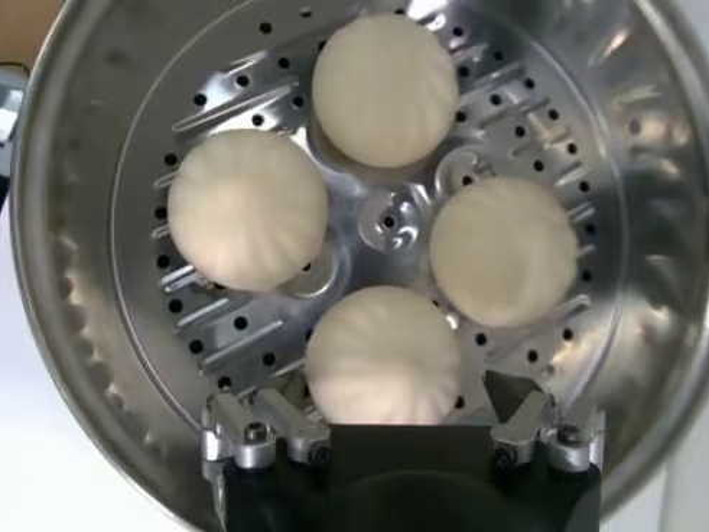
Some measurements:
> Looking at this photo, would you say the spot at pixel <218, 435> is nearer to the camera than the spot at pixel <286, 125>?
Yep.
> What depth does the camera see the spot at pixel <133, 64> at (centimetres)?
22.7 cm.
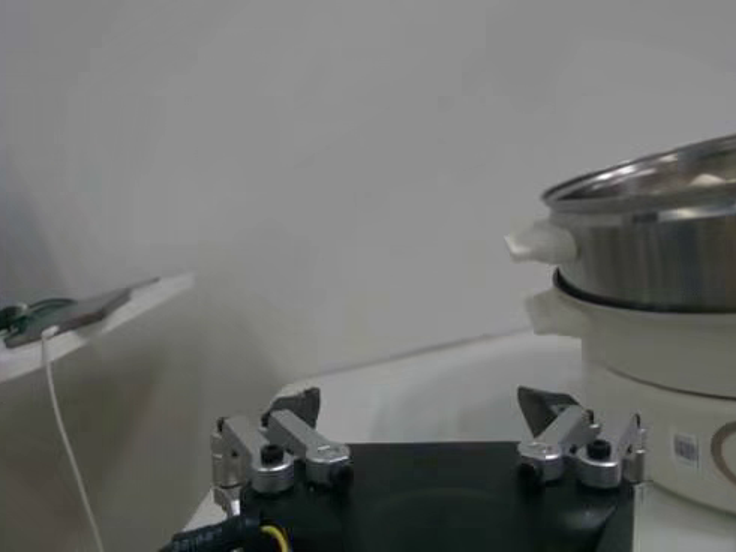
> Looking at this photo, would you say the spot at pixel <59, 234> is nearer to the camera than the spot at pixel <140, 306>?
Nope.
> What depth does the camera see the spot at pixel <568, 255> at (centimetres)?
34.7 cm.
